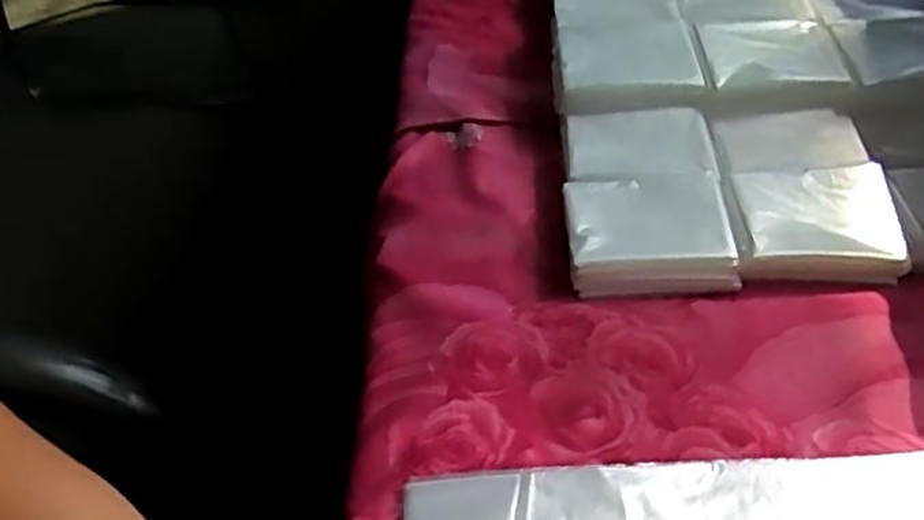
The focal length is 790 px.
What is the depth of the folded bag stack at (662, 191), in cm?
46.6
